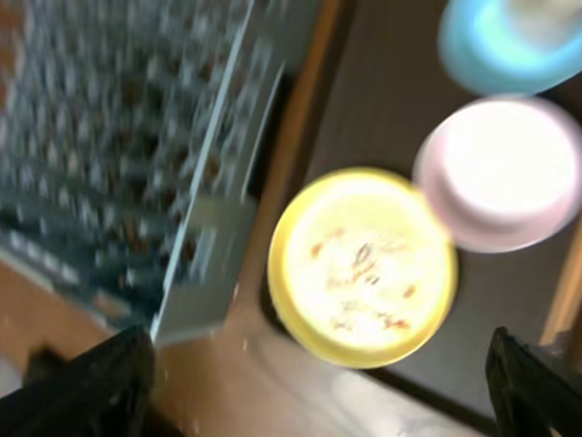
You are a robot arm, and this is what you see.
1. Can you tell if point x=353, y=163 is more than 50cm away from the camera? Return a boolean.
False
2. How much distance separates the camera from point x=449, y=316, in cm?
Somewhere near 35.0cm.
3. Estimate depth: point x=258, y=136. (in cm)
Point x=258, y=136 sits about 42.0cm away.
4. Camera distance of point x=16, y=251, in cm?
About 53.2cm.
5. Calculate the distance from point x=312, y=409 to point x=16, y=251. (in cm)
The distance is about 42.8cm.
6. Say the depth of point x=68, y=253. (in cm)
57.1cm from the camera.
